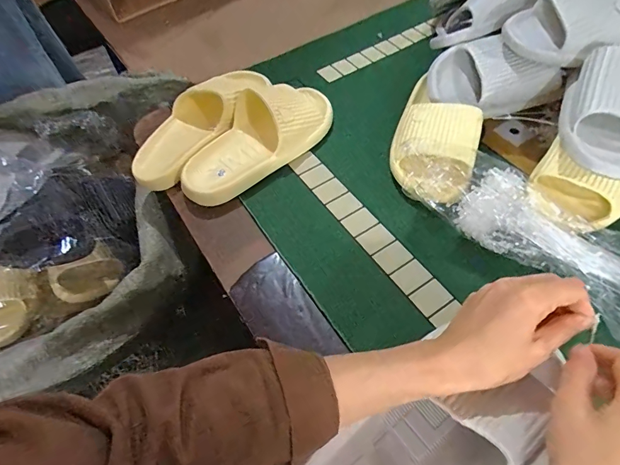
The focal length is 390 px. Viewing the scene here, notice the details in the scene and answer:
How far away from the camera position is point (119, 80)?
0.666 metres

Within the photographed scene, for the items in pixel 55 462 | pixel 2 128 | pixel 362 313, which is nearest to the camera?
pixel 55 462

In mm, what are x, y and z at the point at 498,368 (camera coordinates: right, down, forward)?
(135, 98, 279)

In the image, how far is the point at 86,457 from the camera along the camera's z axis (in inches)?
9.08

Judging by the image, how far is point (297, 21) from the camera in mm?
1000

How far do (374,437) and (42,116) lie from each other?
27.09 inches

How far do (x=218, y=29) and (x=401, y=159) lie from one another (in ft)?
2.070

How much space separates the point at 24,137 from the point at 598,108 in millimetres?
816

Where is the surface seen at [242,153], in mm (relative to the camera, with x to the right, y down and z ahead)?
(-92, -109, 536)

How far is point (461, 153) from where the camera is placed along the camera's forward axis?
1.501ft

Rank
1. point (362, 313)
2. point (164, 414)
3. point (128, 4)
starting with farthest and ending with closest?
point (128, 4), point (362, 313), point (164, 414)

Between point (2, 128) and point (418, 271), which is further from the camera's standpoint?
point (2, 128)

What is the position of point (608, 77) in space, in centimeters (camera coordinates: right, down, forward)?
(30.4, -15.8, 39.6)

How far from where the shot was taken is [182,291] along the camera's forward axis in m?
0.591

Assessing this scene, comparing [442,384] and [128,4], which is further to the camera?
[128,4]

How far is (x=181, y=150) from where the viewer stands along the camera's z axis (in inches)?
21.19

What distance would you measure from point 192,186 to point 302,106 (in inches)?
7.30

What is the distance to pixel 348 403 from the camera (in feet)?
0.941

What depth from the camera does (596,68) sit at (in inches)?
16.17

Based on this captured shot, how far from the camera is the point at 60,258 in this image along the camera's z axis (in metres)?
0.464

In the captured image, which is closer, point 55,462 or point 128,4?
point 55,462

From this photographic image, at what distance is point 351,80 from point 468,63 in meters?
0.192
